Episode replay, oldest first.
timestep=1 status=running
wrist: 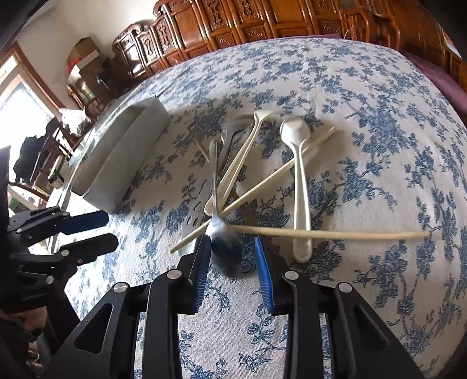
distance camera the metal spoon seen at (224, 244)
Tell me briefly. Looks like 118 mm.
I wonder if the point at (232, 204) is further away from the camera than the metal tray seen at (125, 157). nope
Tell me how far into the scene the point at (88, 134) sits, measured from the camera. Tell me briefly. It's roughly 671 mm from the lens.
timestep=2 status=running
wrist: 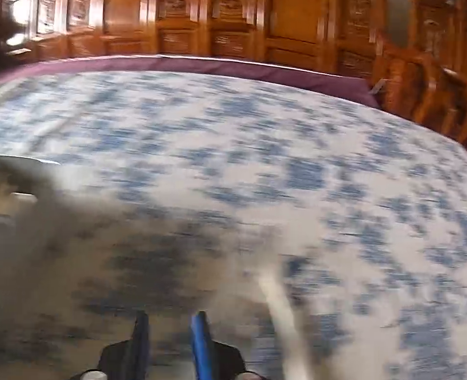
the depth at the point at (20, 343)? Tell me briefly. Depth: 147 mm.
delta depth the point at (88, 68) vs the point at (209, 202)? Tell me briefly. Estimated 757 mm.
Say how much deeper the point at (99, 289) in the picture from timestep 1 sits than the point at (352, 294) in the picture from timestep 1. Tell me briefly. Approximately 104 mm.
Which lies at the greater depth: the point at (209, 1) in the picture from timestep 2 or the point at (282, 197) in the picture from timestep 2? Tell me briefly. The point at (209, 1) in the picture from timestep 2 is more distant.
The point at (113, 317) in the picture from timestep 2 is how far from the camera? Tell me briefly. I'd estimate 176 mm.
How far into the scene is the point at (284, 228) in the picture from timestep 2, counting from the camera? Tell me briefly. Its depth is about 257 mm.
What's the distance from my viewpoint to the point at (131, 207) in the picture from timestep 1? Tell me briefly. It's about 207 mm away.
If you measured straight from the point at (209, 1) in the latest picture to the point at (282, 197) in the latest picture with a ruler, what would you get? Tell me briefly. I'd say 1077 mm.
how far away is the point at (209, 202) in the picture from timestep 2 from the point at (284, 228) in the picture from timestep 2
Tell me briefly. It comes to 71 mm.
